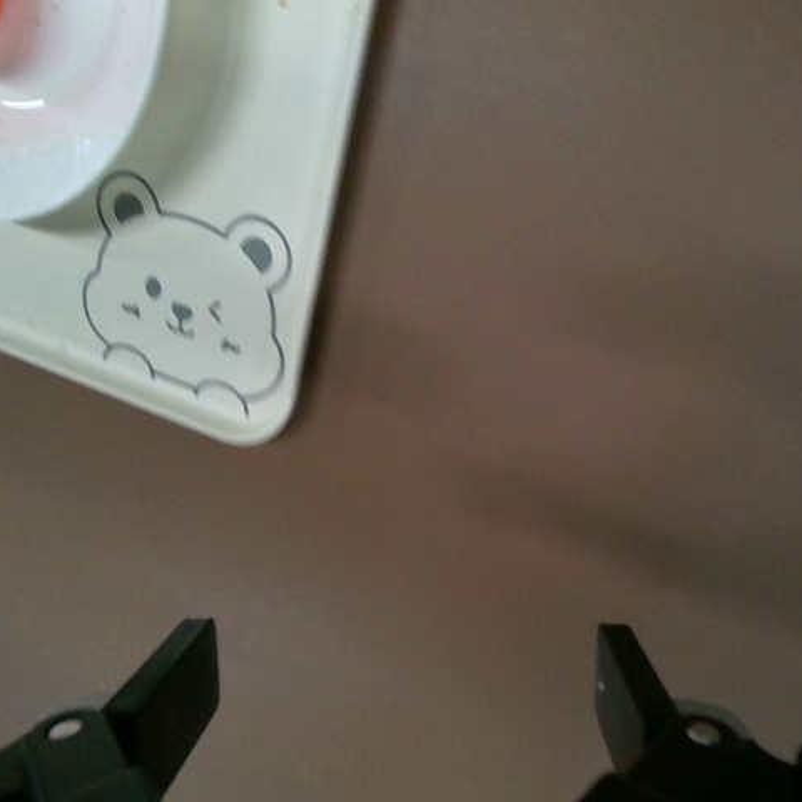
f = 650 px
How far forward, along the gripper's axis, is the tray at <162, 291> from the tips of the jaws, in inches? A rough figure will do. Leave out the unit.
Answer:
7
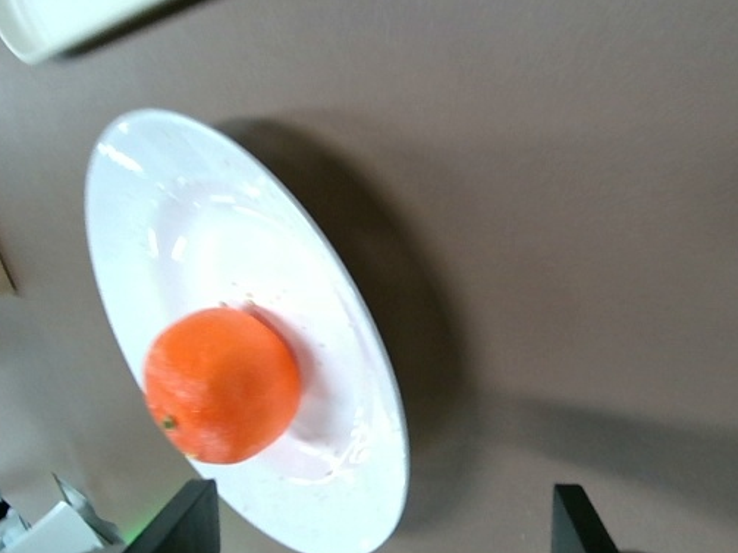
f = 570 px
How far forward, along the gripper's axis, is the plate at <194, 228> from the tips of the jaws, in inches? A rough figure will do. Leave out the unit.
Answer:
5
